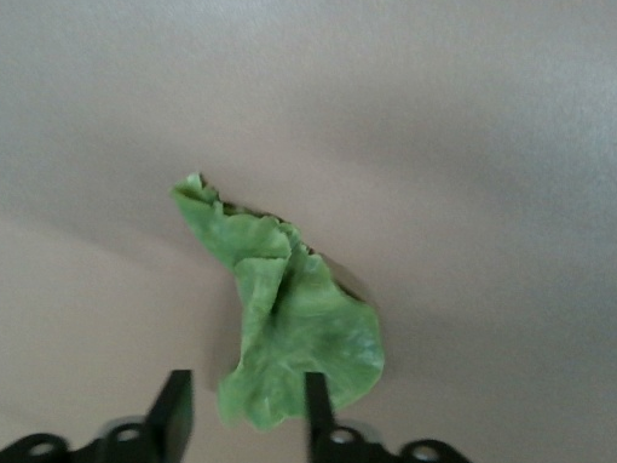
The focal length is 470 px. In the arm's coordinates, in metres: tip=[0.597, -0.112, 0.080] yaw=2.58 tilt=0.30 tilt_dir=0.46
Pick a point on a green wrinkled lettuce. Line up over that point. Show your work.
Green wrinkled lettuce: at (303, 325)
Going straight down, the gripper lands at: (279, 306)
Gap right in the image ~ 0.011 m
Gap up in the image ~ -0.011 m
Image right, in the arm's axes = (cos(yaw), sin(yaw)) = (cos(2.58), sin(2.58)) = (-0.846, 0.533)
Image up, in the arm's axes = (-sin(yaw), cos(yaw)) = (-0.533, -0.846)
Move = gap right * image right + gap up * image up = 0.011 * (-0.846, 0.533) + (-0.011) * (-0.533, -0.846) = (-0.003, 0.015) m
Goal = tip + move = (0.597, -0.112) + (-0.003, 0.015) = (0.594, -0.097) m
Distance to move = sqrt((-0.003)**2 + 0.015**2) = 0.015 m
Lined up before moving (within 0.02 m)? 0.015 < 0.02, so yes
